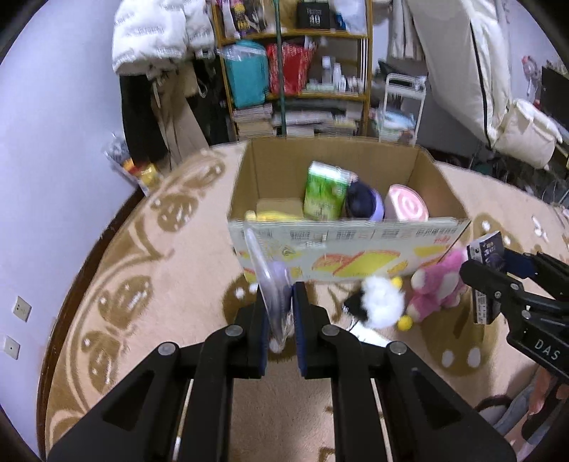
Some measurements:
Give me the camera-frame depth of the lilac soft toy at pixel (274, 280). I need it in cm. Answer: Depth: 10.4 cm.
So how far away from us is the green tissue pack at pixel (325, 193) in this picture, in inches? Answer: 11.0 in, roughly.
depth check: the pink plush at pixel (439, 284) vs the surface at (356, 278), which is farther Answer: I'd go with the surface at (356, 278).
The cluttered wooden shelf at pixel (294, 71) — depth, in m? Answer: It's 0.806 m away.
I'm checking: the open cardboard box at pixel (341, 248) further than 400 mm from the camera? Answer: no
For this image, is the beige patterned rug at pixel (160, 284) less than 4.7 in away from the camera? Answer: no
